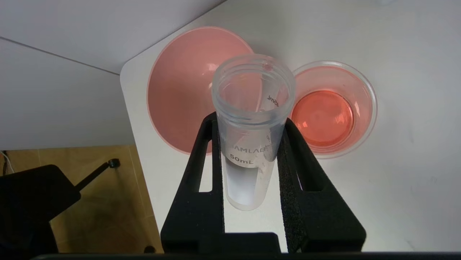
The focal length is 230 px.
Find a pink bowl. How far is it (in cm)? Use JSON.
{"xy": [199, 50], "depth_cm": 30.3}
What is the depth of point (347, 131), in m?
0.275
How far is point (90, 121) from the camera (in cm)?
59.5
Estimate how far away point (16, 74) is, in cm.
33.8
